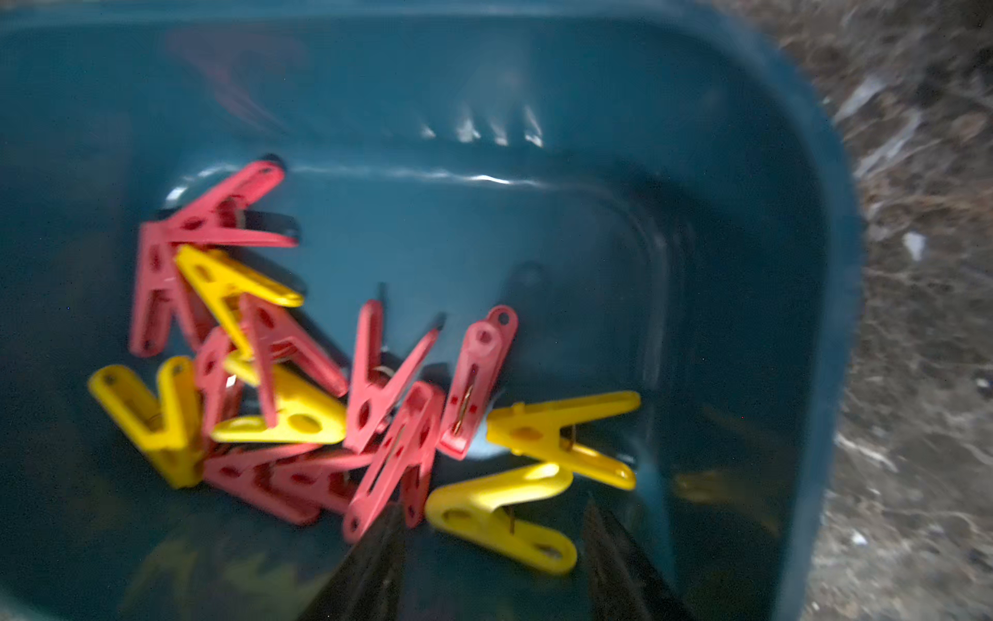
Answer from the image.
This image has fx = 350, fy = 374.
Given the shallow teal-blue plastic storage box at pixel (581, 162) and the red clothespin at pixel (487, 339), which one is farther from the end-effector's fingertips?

the shallow teal-blue plastic storage box

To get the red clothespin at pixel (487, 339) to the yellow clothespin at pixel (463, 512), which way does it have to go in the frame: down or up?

down

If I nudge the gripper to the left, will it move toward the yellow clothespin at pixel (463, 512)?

yes

